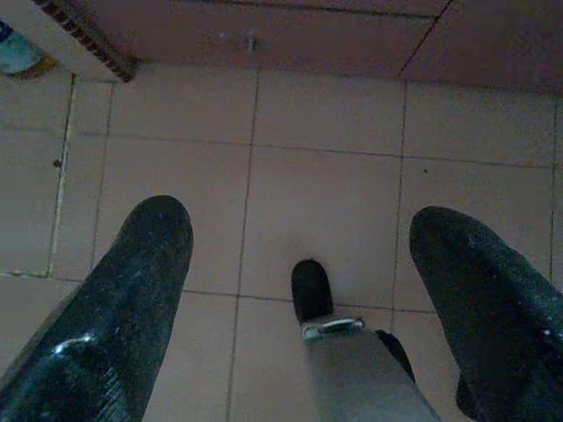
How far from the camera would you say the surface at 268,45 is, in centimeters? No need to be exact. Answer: 58
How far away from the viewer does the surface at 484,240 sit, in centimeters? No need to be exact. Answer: 7
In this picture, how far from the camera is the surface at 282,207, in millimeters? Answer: 675
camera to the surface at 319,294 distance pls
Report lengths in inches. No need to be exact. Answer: 25
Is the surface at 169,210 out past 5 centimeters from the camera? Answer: Yes.
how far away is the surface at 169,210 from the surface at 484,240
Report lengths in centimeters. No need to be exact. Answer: 7
